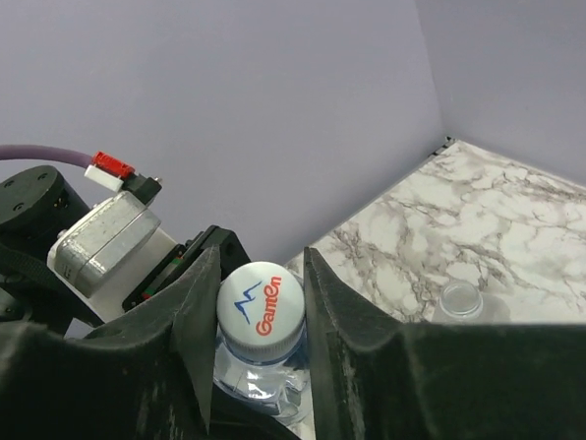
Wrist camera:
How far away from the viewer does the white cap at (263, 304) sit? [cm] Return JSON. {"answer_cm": 12.8}
